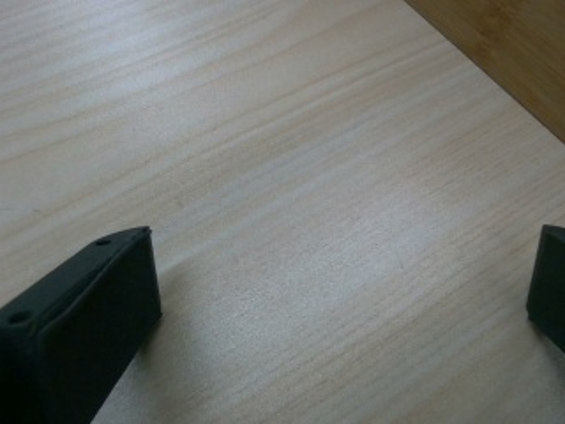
If I'm looking through this camera, how far away is pixel (170, 62)?
14.0 centimetres or so.
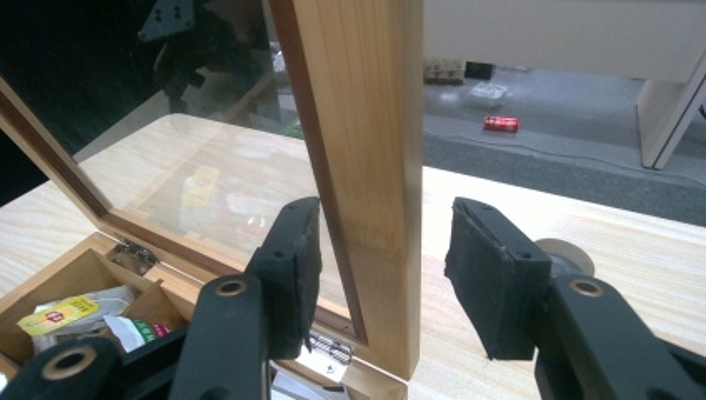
If I'm looking through this camera, how far away is pixel (265, 279)?
7.2 centimetres or so.
